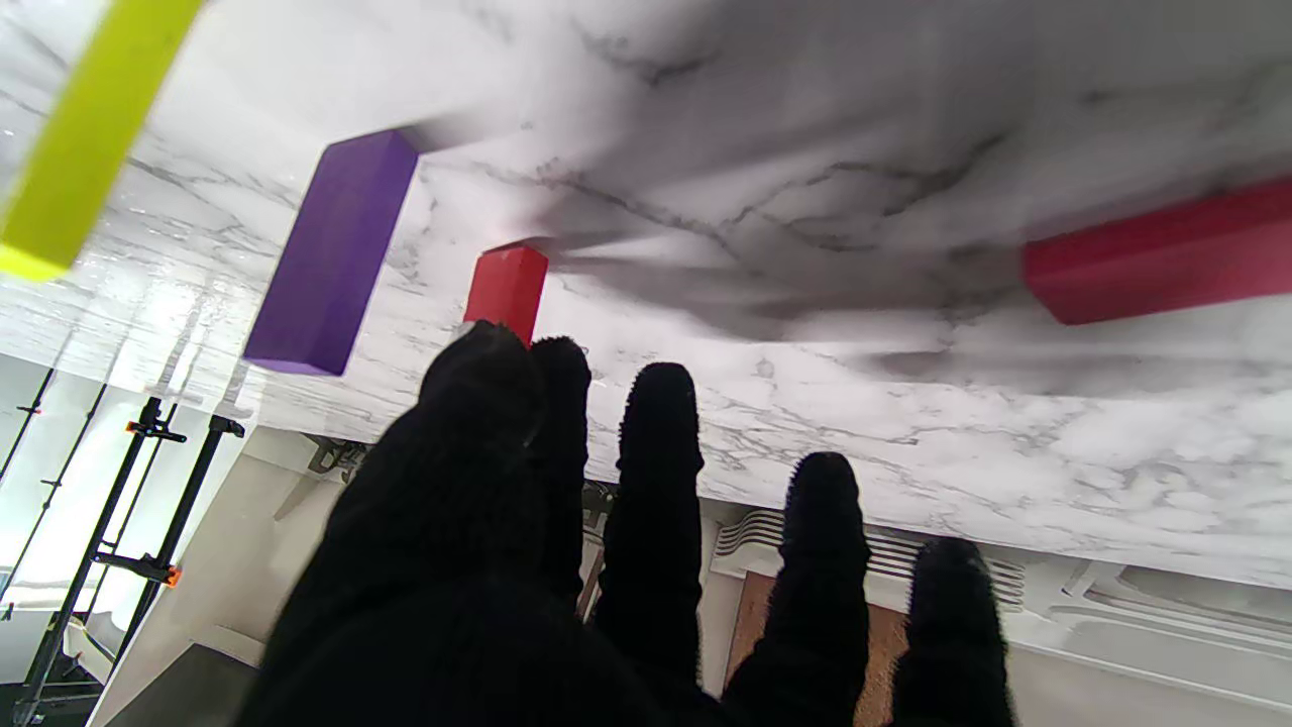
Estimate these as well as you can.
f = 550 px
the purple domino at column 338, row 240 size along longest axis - 1.7 in
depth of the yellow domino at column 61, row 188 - 2.4 in
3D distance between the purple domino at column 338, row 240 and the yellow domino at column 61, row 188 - 1.3 in
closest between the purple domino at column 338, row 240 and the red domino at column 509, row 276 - The purple domino
